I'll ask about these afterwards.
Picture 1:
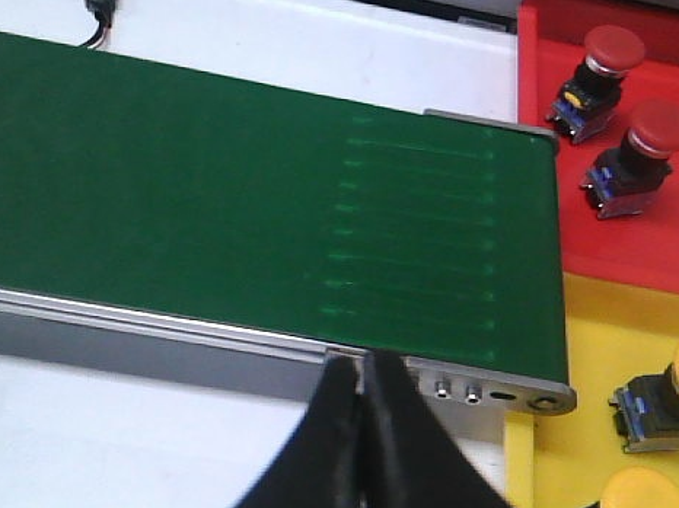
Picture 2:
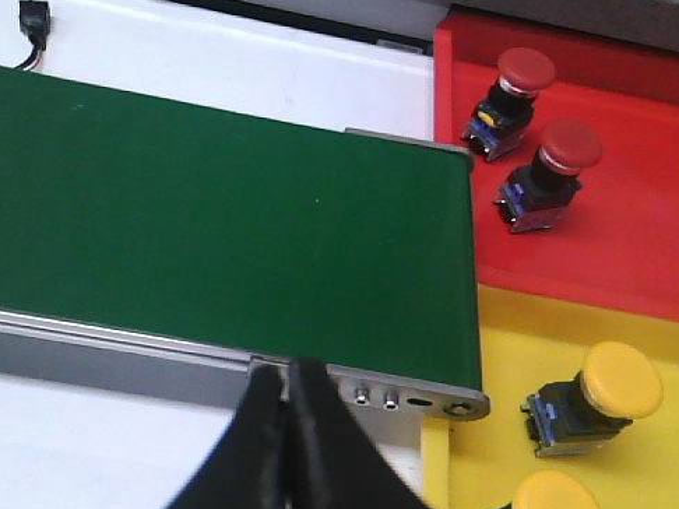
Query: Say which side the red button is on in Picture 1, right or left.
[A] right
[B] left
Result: A
